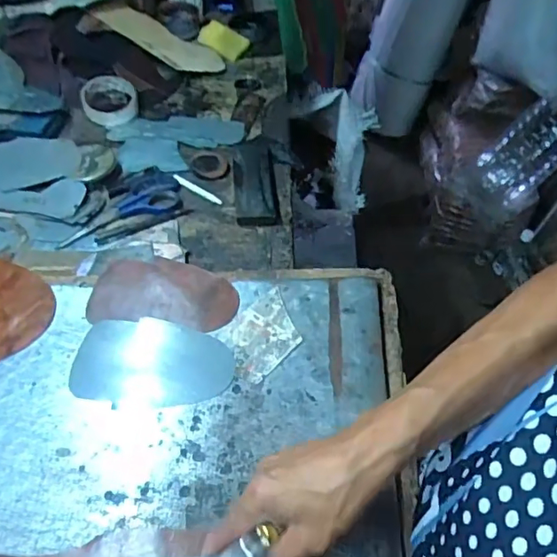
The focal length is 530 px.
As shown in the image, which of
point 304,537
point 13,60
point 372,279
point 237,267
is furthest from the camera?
point 13,60

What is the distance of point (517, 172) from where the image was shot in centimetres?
165.6

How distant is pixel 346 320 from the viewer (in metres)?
0.556

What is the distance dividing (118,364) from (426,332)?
53.01 inches

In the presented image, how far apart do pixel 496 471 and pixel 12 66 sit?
3.186 feet

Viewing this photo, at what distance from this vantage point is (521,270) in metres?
1.717

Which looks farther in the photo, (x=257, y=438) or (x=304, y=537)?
(x=257, y=438)

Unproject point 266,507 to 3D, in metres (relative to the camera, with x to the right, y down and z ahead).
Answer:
(-0.008, 0.155, 0.350)

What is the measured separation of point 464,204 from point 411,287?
30.7 cm

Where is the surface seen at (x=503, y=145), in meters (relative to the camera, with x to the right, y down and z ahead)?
(0.678, -0.399, 1.624)

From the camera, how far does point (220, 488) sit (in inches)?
18.18

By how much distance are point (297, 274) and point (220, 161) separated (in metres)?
0.253

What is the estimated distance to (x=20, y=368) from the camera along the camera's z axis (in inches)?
21.46

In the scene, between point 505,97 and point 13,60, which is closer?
point 13,60

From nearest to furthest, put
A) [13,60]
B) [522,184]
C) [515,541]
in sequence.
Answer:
[515,541] → [13,60] → [522,184]

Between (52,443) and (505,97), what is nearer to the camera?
(52,443)

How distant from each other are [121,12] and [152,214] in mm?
488

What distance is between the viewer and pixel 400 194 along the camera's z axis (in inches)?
83.25

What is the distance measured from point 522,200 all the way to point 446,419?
59.75 inches

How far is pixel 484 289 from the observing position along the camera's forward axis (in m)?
1.732

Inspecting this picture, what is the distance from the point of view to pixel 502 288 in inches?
67.96

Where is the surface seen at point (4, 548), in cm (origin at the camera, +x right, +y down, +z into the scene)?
(-22.8, 22.5, 43.1)

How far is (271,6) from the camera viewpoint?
1081 mm
